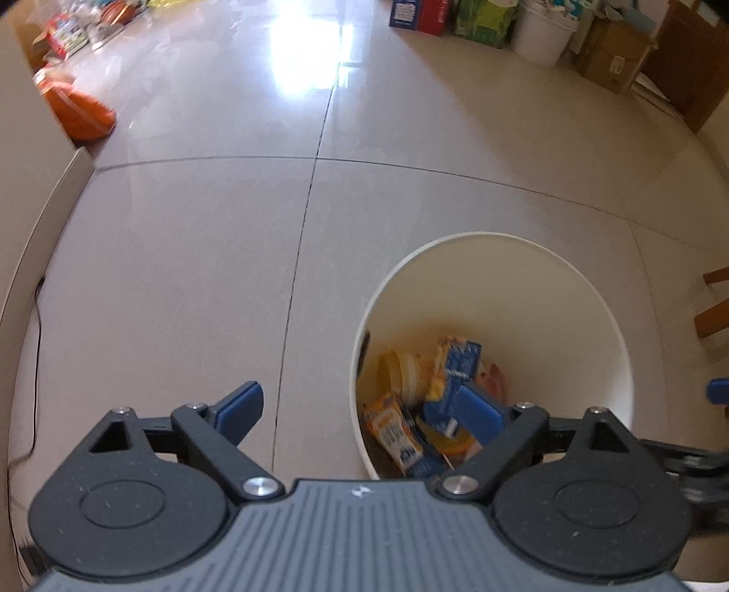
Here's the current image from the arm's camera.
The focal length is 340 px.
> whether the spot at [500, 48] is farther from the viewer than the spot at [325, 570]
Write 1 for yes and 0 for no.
1
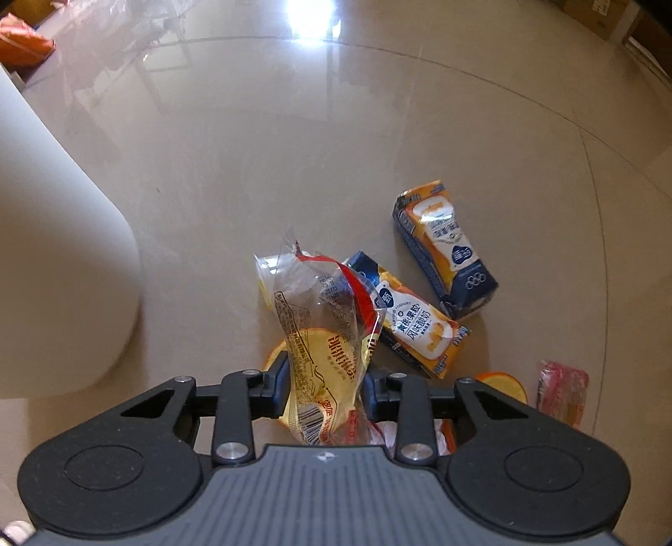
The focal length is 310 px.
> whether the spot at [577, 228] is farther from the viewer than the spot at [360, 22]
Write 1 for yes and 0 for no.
0
